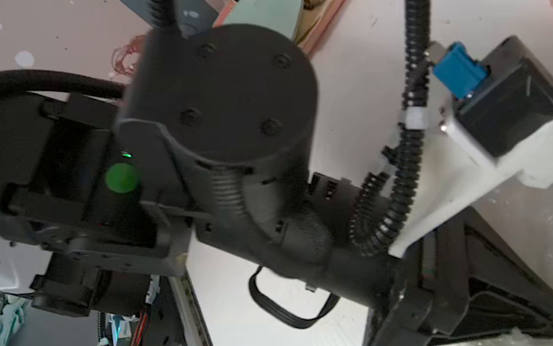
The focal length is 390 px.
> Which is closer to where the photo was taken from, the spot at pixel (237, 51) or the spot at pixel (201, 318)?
The spot at pixel (237, 51).
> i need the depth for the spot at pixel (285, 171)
13.6 cm.
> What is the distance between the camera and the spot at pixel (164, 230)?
18.7 cm.
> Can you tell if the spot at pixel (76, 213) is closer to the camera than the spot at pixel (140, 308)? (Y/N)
Y.
